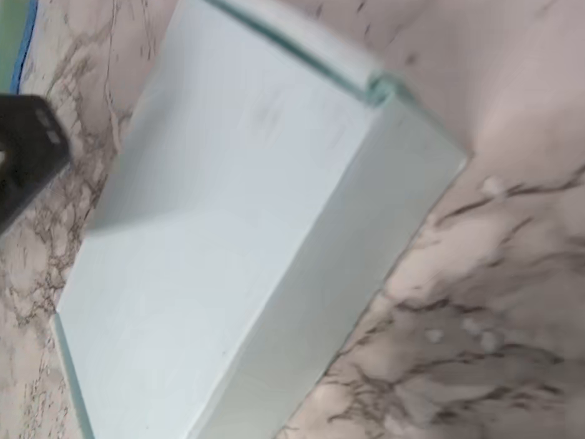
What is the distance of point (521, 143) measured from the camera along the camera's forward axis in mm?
107

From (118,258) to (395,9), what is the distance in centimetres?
12.4

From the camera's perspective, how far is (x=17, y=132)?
107mm

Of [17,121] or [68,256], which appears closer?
[17,121]

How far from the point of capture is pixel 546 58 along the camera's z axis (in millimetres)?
106

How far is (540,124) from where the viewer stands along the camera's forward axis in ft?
0.343

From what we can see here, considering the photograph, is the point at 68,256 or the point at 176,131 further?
the point at 68,256

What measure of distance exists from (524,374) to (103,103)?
0.289 meters

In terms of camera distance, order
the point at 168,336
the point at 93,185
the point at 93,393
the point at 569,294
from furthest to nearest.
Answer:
the point at 93,185
the point at 93,393
the point at 168,336
the point at 569,294

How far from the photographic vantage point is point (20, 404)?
319 mm

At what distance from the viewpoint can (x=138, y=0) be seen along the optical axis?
0.275 metres

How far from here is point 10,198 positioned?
0.347ft

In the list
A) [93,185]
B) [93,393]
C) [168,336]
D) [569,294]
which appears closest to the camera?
[569,294]

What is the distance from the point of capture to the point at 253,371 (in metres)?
0.110

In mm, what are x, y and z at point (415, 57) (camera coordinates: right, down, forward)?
(37, -46, 131)

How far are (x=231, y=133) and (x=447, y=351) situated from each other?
8.1 cm

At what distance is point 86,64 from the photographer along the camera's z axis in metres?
0.323

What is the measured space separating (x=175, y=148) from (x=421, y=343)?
0.094 metres

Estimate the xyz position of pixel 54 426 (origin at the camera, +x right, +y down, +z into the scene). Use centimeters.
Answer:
(-16.1, 13.1, 27.2)

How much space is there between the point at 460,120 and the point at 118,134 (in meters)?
0.216

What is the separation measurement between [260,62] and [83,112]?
25.1cm

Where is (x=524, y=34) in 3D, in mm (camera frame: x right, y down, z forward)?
(59, -44, 111)

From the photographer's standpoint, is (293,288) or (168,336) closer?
(293,288)
